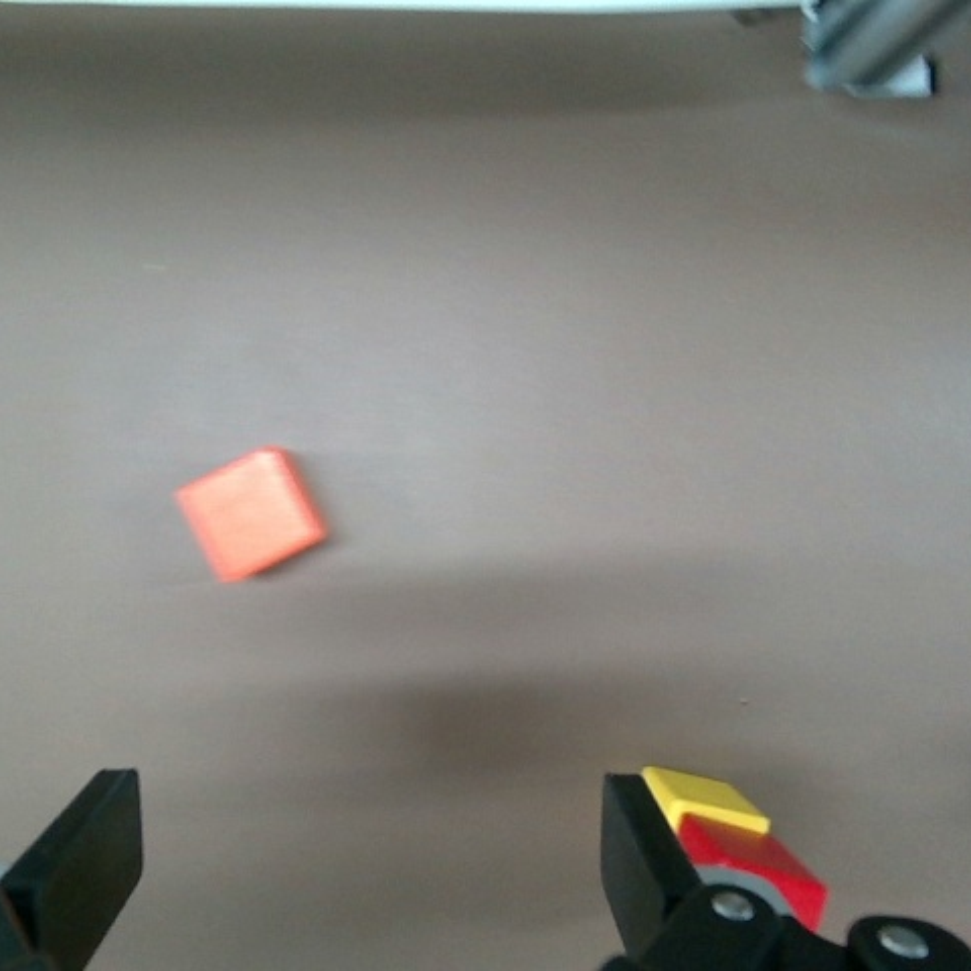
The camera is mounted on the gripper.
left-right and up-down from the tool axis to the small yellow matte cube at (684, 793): 143 millimeters right; 110 millimeters down.
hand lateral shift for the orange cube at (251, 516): 70 millimeters left.
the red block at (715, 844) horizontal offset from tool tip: 143 millimeters right.
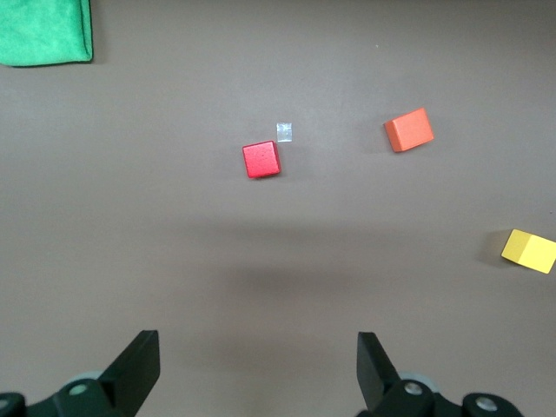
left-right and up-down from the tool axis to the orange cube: 199 millimeters right; 152 millimeters up.
